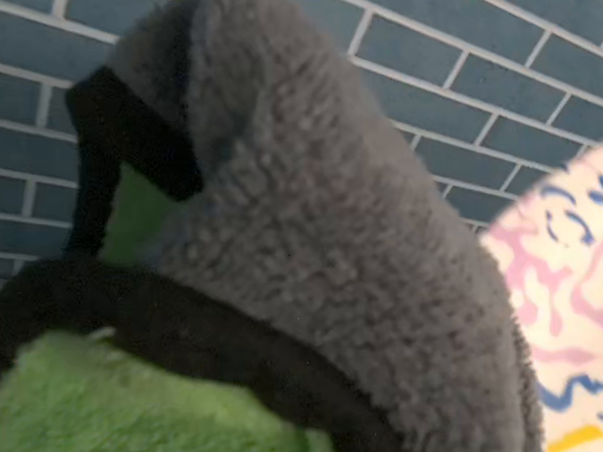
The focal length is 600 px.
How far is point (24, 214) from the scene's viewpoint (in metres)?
0.495

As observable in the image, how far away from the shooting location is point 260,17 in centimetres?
7.4

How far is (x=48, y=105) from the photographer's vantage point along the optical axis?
1.428 feet

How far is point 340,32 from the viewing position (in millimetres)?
434

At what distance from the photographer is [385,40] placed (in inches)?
17.47

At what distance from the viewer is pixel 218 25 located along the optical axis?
7.5 centimetres

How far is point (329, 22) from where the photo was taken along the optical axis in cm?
42.6

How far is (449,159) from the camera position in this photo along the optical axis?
1.764 feet
